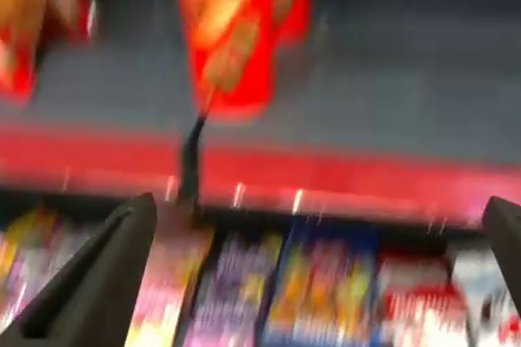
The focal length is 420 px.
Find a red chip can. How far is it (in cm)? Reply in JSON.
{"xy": [227, 13], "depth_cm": 28.7}
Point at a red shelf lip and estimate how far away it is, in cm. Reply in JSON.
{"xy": [263, 175], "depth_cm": 31.5}
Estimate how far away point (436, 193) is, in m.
0.308
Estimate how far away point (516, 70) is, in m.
0.413
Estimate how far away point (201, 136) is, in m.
0.320
